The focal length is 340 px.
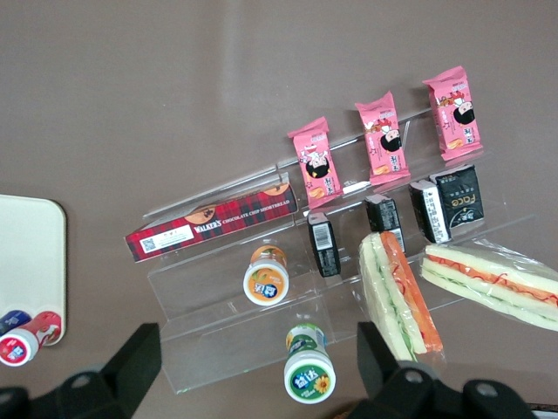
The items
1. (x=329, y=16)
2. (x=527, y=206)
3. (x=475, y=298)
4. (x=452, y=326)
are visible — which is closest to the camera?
(x=475, y=298)

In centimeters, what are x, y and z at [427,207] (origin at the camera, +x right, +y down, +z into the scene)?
(18.0, -0.3, 41.6)

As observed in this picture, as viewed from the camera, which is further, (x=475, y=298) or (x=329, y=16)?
(x=329, y=16)

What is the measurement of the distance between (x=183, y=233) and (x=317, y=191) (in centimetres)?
19.9

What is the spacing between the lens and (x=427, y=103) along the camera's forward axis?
1.757 ft

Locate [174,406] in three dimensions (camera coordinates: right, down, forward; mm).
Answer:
(-205, 373, 632)

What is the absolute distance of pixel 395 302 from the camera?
0.360 meters

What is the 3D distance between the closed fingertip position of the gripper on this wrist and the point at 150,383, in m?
0.051

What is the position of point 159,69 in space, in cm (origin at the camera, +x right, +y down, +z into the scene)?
(-19.5, -22.3, 53.0)

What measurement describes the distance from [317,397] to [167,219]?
29.9 centimetres

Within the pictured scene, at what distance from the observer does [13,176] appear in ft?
1.836

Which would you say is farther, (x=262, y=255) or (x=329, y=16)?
(x=329, y=16)

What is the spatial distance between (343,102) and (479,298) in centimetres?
34.1

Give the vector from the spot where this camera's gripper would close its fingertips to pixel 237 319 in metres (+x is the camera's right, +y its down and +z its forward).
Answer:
(-0.050, 0.090, 0.285)

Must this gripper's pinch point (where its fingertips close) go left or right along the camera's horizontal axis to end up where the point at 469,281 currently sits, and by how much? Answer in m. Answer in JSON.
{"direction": "right", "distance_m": 0.221}

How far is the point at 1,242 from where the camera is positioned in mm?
577

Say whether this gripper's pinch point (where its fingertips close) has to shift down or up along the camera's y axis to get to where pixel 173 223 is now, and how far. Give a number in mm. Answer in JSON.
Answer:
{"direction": "up", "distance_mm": 34}

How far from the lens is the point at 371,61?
0.526 meters

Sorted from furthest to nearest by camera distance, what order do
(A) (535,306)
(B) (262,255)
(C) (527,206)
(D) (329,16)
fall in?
(C) (527,206) → (D) (329,16) → (B) (262,255) → (A) (535,306)

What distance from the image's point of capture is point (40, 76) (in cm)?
53.3

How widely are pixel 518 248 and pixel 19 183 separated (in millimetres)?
857

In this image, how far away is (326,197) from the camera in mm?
496

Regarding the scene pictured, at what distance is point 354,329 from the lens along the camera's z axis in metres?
0.579

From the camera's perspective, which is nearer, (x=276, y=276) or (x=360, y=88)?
(x=276, y=276)

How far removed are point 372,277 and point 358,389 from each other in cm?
35.8

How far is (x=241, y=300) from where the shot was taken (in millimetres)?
528

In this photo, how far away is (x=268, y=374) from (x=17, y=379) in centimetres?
46.9
